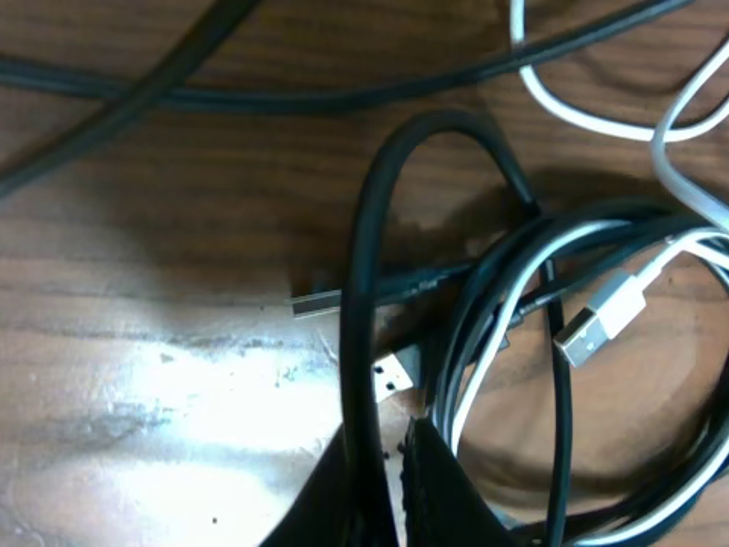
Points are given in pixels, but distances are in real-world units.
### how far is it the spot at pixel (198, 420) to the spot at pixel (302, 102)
0.084 m

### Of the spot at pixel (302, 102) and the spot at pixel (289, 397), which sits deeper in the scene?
The spot at pixel (289, 397)

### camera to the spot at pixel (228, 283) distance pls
0.120 m

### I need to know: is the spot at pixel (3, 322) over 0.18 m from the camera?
Nope

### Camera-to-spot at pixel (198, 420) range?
0.129 m

